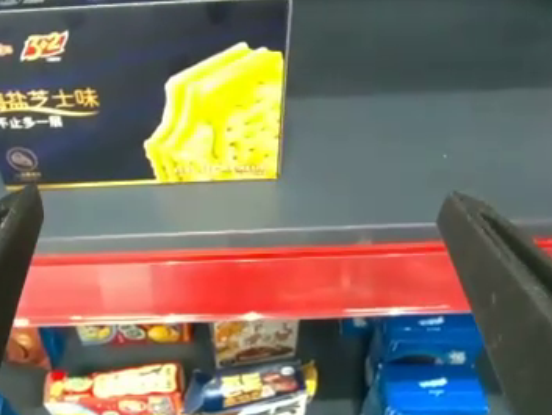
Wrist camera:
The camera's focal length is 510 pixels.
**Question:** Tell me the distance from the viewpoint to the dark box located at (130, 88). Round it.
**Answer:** 25 centimetres.

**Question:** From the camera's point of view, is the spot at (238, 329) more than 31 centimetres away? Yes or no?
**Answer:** Yes.

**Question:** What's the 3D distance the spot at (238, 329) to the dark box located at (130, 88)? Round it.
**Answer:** 42 centimetres.

